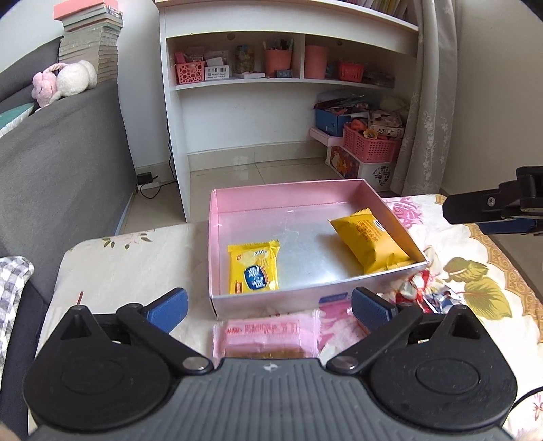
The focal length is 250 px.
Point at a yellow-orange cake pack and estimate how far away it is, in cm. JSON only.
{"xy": [368, 244], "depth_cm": 28.7}
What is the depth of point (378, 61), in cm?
95.7
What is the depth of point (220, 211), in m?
0.396
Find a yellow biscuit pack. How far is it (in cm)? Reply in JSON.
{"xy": [254, 270], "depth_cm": 28.4}
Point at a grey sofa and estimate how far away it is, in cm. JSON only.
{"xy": [61, 163], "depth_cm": 41.7}
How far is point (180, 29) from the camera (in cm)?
48.1
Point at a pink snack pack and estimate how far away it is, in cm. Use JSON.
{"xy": [268, 336], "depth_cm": 21.8}
